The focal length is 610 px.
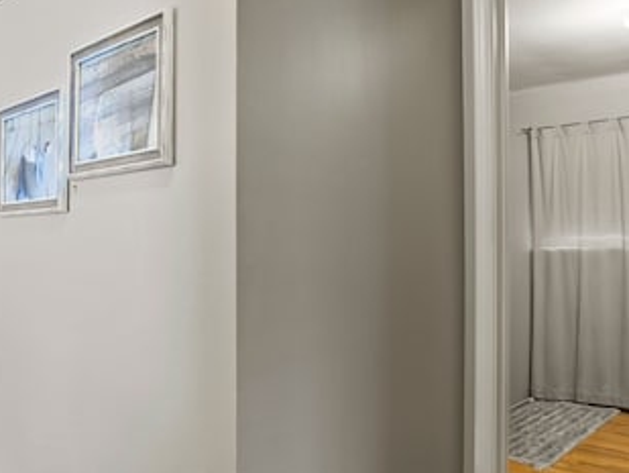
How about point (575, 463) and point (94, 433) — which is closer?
point (94, 433)

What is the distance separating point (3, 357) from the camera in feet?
6.44

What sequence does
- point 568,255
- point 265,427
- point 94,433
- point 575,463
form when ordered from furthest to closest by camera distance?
point 568,255 > point 575,463 > point 94,433 > point 265,427

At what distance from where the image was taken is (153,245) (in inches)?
57.5

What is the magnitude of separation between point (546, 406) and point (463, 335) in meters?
3.34

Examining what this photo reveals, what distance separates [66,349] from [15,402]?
403 millimetres

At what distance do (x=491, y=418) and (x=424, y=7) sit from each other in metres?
1.32

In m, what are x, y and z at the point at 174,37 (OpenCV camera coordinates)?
(-0.34, -0.47, 1.43)

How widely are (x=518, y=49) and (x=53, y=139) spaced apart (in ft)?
11.5

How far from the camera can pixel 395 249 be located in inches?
71.7

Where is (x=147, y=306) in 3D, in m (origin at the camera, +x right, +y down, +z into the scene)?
(-0.42, 0.17, 1.46)

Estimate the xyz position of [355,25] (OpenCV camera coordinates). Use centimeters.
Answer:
(10, -55, 169)

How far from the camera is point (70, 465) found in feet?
5.49

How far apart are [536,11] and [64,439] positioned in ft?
11.0

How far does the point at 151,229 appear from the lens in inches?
57.8

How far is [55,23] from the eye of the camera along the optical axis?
1783mm

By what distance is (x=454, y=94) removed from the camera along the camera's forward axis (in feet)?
7.05

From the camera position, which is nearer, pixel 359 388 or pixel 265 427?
pixel 265 427

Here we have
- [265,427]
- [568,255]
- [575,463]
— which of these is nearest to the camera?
[265,427]

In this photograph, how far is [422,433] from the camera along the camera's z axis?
1.92 metres

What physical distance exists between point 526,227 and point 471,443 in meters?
3.69

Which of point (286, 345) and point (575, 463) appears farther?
point (575, 463)

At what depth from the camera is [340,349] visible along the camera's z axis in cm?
159
